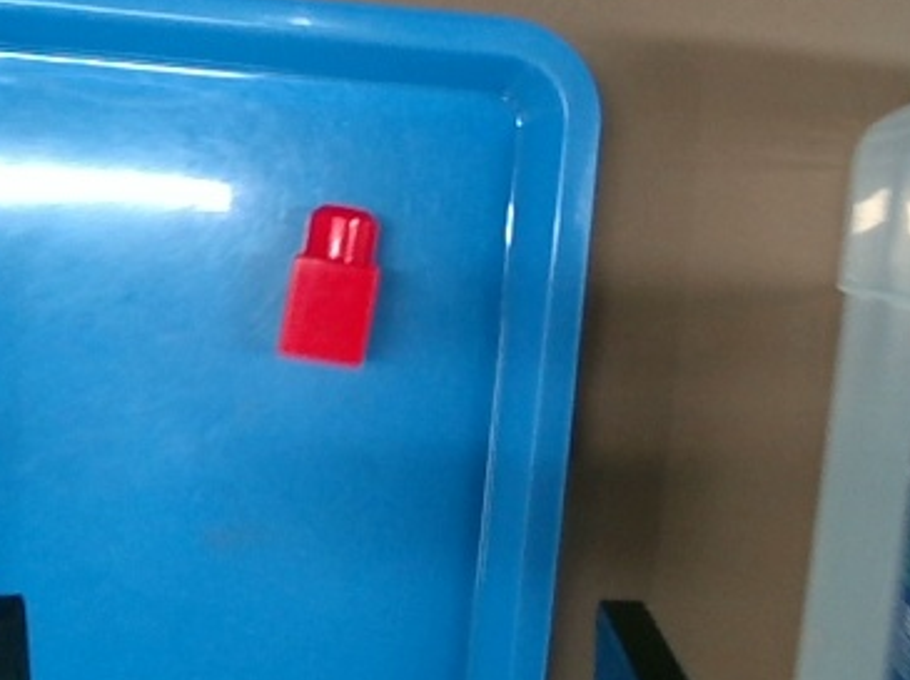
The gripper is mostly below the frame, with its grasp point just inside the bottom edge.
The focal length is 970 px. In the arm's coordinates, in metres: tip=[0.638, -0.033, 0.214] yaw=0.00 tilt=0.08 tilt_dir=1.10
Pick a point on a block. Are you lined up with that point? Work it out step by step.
Block: pixel (330, 285)
Going straight down, the gripper lands at: (327, 442)
Gap right in the picture ≈ 0.003 m
Gap up in the picture ≈ 0.061 m
Picture right, in the arm's axes = (cos(yaw), sin(yaw)) = (cos(0.00), sin(0.00)) = (1.000, 0.000)
Picture up, in the arm's axes = (-sin(yaw), cos(yaw)) = (0.000, 1.000)
Move = gap right * picture right + gap up * picture up = 0.003 * (1.000, 0.000) + 0.061 * (0.000, 1.000) = (0.003, 0.061) m
Target = tip + move = (0.638, -0.033) + (0.003, 0.061) = (0.641, 0.028) m
Length of the move = sqrt(0.003^2 + 0.061^2) = 0.061 m
Lined up (within 0.02 m)? 0.061 >= 0.02, so no
